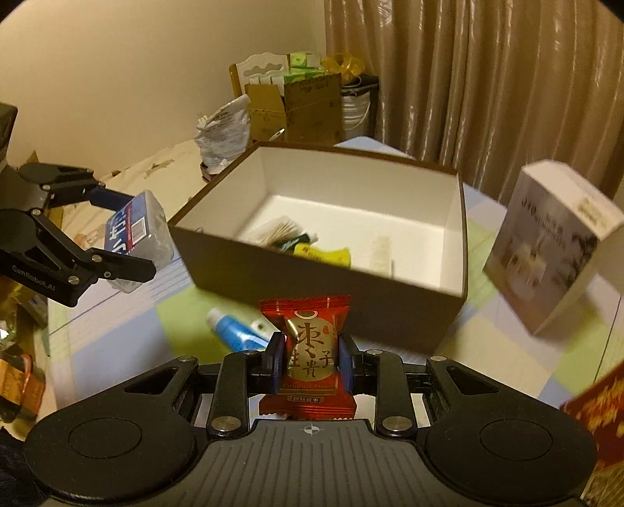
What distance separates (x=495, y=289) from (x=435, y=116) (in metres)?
1.23

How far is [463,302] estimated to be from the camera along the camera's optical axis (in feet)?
0.72

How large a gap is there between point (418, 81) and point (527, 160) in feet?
2.21

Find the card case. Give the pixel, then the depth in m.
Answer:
[137, 230], 0.213 m

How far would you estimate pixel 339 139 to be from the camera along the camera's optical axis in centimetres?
140.8

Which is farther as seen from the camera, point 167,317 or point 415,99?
point 415,99

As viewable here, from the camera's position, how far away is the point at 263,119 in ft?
3.82

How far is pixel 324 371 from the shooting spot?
4.52 inches

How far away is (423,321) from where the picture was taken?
0.851ft

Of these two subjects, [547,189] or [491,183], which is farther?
[491,183]

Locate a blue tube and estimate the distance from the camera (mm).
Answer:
(234,331), 317 mm

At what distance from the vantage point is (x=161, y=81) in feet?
3.95

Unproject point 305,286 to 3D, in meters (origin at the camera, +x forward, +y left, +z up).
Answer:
(0.292, 0.001, -0.019)

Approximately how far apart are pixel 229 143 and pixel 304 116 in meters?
0.35

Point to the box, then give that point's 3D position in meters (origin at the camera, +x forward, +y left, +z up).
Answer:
[324,280], at (0.273, -0.017, -0.012)

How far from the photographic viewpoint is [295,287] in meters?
0.30

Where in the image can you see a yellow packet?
(324,253)

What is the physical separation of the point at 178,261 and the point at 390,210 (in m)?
0.36

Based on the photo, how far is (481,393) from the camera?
0.07 meters

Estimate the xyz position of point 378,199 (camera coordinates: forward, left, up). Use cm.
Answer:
(46.3, -12.0, 11.4)

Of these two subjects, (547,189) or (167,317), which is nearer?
(547,189)
